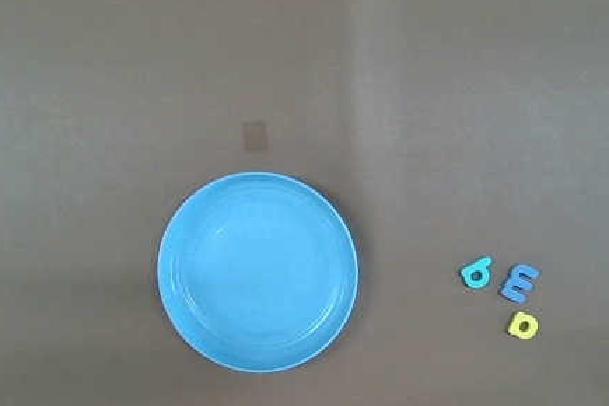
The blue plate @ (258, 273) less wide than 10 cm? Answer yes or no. no
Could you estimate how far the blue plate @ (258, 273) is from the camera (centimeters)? 54.9 cm
